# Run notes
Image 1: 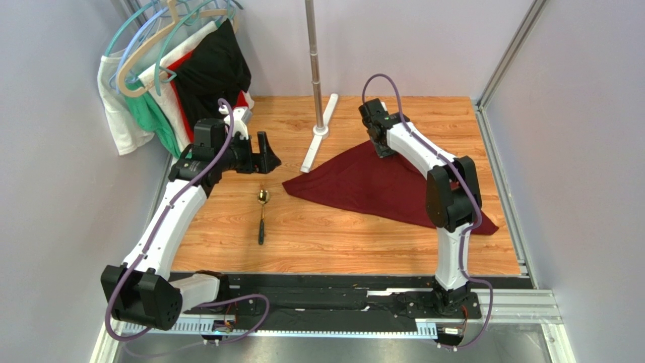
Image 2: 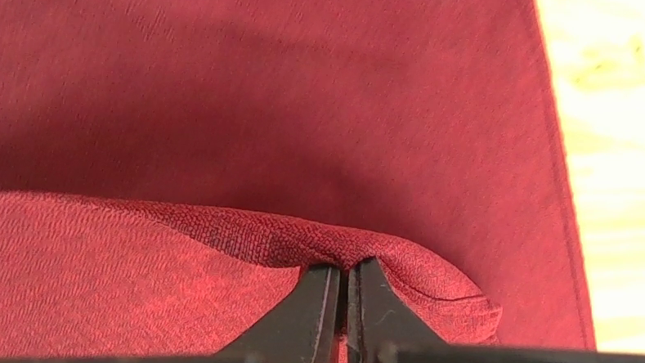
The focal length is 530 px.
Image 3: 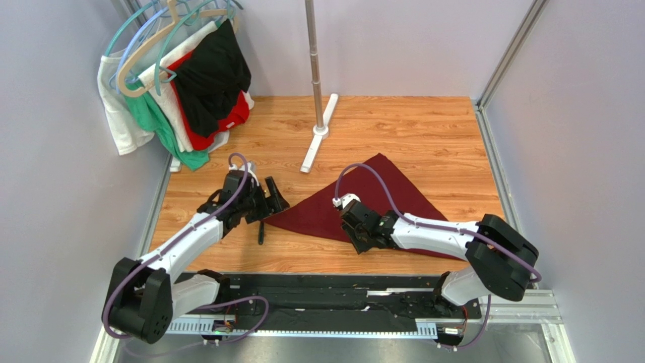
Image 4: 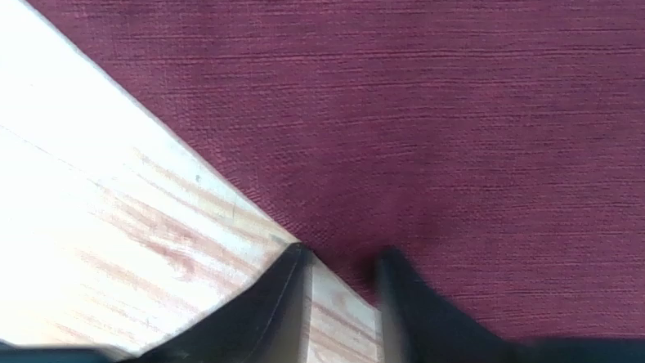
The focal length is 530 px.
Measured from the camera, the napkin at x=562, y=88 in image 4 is 12.8 centimeters away.
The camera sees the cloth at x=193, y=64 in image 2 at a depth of 19.8 centimeters.
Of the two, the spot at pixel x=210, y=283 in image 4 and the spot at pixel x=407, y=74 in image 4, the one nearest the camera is the spot at pixel x=407, y=74 in image 4.
